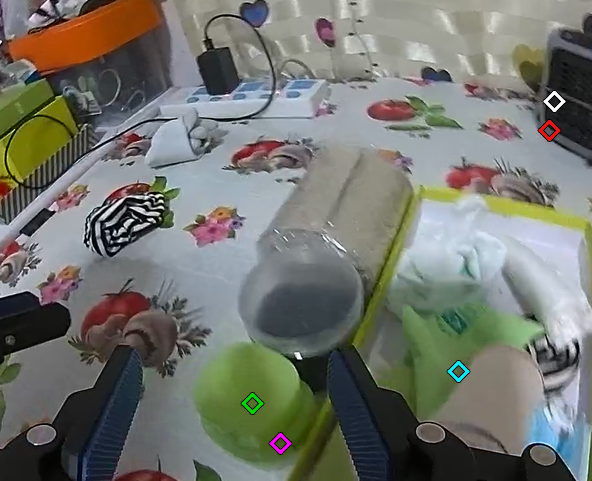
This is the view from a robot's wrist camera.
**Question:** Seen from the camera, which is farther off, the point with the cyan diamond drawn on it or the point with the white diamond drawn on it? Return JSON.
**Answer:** {"value": "point with the white diamond drawn on it"}

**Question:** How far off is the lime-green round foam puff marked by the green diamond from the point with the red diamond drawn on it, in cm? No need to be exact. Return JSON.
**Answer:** {"value_cm": 43}

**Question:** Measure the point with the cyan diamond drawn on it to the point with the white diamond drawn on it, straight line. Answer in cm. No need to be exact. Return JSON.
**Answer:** {"value_cm": 35}

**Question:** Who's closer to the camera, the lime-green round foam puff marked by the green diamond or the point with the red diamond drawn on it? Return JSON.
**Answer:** {"value": "lime-green round foam puff marked by the green diamond"}

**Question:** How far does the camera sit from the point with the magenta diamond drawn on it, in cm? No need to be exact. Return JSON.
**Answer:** {"value_cm": 18}

